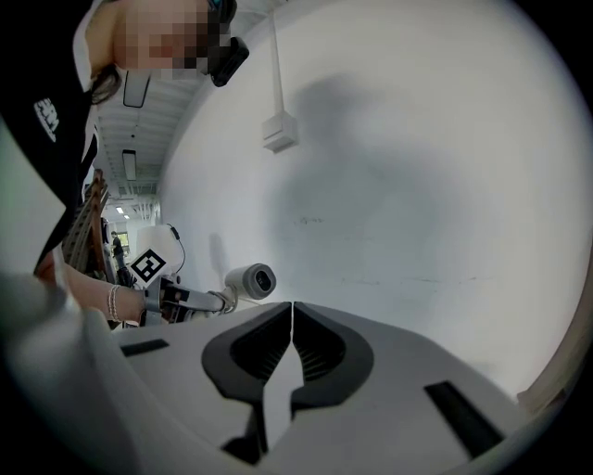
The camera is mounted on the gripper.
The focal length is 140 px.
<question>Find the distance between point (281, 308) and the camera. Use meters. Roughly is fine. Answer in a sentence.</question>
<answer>The range from the camera to point (281, 308) is 0.09 metres.</answer>
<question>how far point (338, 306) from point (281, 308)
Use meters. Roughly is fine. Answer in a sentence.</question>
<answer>The direct distance between point (338, 306) and point (281, 308) works out to 0.30 metres.</answer>
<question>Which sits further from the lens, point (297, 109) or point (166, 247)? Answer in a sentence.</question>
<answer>Of point (166, 247) and point (297, 109), the one sitting further away is point (166, 247).</answer>
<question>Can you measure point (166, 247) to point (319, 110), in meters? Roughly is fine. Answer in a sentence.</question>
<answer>Between point (166, 247) and point (319, 110), the distance is 0.71 metres.</answer>
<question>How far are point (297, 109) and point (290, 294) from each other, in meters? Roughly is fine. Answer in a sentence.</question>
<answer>As the crow flies, point (297, 109) to point (290, 294) is 0.56 metres.</answer>
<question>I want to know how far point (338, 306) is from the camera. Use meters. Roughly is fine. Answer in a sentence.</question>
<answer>Looking through the camera, point (338, 306) is about 0.33 metres away.</answer>
